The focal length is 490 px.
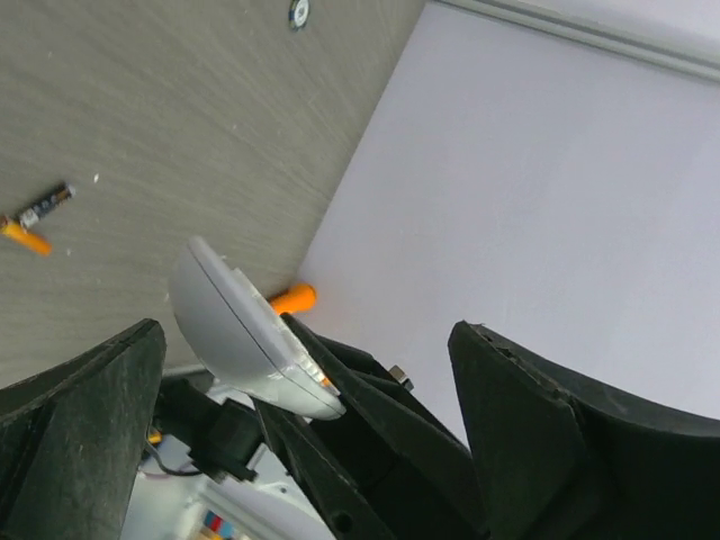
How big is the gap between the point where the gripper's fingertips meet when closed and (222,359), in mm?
37

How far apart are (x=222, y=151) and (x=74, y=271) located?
191 millimetres

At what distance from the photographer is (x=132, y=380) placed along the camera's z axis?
117mm

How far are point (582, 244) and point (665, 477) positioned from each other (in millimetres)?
805

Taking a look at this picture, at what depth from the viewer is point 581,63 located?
83.1 cm

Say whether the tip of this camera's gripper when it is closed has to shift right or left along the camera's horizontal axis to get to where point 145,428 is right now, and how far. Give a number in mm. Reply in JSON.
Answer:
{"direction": "left", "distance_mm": 43}

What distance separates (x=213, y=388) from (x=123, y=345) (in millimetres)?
646

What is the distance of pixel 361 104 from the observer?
0.78 metres

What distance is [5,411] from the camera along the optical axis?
0.07m

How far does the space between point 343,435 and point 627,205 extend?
727 millimetres

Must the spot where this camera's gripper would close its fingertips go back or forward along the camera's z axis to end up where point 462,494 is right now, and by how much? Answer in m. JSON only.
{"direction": "forward", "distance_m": 0.056}

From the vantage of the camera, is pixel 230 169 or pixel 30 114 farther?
pixel 230 169

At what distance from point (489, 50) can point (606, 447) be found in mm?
907

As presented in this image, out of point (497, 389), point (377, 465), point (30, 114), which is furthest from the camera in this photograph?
point (30, 114)

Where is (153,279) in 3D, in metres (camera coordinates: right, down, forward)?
(-0.209, 0.010, 0.476)

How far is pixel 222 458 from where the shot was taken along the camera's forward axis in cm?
54.0

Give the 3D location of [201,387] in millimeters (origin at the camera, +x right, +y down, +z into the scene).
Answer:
(-221, 164, 661)

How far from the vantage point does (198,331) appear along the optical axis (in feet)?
0.39

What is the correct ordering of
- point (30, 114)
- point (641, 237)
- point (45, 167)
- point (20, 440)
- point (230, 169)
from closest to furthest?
point (20, 440)
point (30, 114)
point (45, 167)
point (230, 169)
point (641, 237)

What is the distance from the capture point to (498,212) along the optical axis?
831 mm

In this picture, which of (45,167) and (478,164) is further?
(478,164)

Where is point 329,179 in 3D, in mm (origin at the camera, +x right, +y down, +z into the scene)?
(-52, -149, 797)

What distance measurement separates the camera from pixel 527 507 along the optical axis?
0.10 meters

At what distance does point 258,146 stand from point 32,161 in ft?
0.91

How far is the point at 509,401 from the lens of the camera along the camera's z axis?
0.357ft

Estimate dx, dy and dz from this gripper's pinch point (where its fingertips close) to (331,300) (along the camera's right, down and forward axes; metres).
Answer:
(-0.039, 0.037, 0.728)

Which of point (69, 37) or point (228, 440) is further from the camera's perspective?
point (228, 440)
